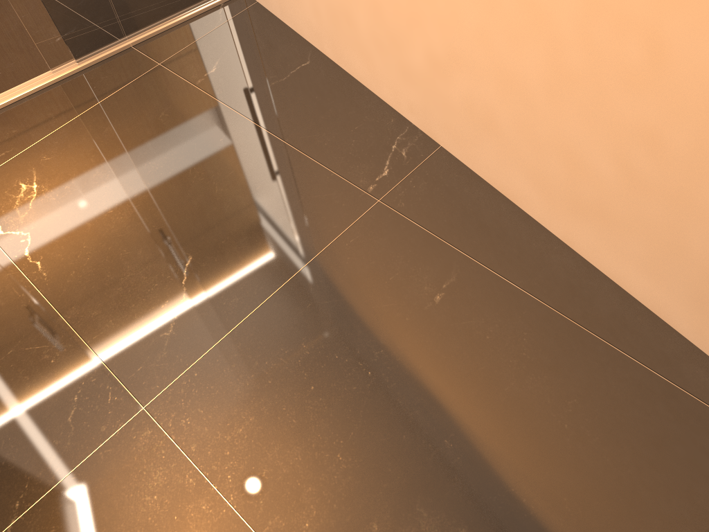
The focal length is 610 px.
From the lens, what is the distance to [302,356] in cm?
179

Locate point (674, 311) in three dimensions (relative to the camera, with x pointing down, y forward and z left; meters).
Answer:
(0.12, 1.67, -0.87)

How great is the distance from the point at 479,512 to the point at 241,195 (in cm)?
132

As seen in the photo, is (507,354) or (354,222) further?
(354,222)

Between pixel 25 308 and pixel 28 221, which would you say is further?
pixel 28 221

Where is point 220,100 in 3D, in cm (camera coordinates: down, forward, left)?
(-69, 254, 56)

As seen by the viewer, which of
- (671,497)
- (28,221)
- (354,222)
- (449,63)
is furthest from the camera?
(28,221)

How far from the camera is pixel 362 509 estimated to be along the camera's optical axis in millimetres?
1520

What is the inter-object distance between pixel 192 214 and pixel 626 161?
1.41 m

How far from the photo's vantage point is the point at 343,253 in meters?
2.00

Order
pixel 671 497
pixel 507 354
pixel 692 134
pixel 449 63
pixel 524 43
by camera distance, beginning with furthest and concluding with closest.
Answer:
1. pixel 449 63
2. pixel 507 354
3. pixel 524 43
4. pixel 671 497
5. pixel 692 134

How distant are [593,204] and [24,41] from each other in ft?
9.08

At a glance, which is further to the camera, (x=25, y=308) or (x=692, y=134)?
(x=25, y=308)

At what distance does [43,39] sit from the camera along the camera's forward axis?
2651mm

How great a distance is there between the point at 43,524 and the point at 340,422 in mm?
807

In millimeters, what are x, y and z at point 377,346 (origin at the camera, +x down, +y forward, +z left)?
(232, 1784, -65)

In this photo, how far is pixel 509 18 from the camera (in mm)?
1586

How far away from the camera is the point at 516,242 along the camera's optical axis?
1.94 metres

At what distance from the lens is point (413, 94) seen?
2.20 meters

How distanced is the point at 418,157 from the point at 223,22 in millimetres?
1319

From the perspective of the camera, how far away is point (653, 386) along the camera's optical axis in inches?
63.7

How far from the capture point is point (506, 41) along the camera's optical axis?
5.39ft

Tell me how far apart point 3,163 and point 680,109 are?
2.40 meters
